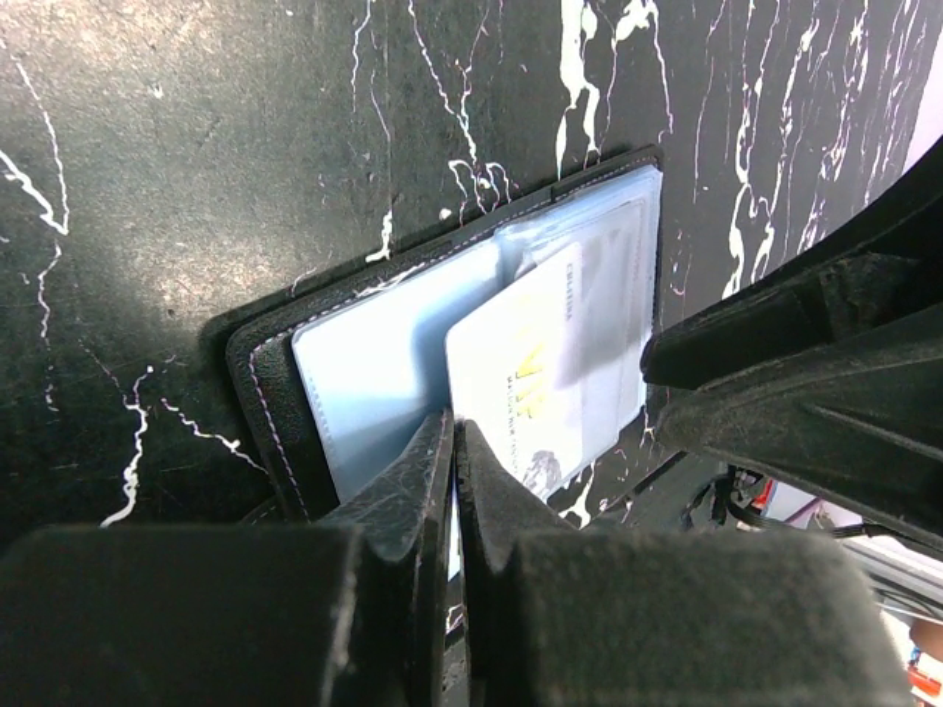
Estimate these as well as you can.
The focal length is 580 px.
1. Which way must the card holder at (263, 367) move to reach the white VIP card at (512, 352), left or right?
right
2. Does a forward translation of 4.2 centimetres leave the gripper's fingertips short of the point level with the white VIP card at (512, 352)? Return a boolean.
false
